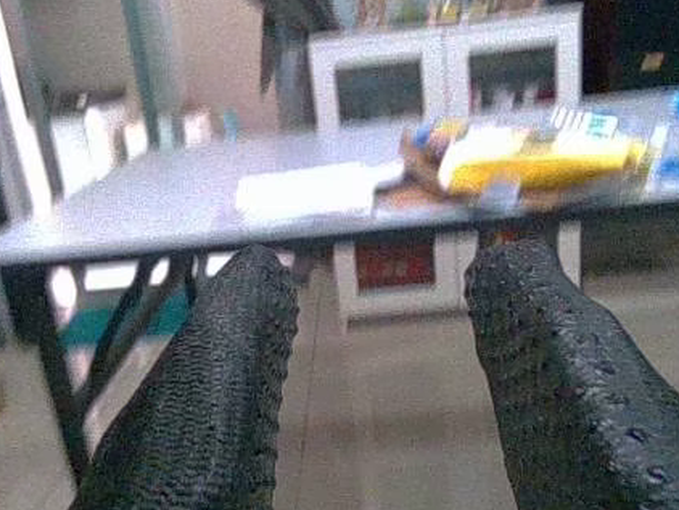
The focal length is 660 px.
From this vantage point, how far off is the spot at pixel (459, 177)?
Around 651 millimeters.
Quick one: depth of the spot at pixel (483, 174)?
Around 642 millimeters.
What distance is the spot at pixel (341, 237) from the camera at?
Around 669 millimeters.
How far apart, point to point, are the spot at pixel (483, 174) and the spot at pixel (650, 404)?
Around 598 millimeters.
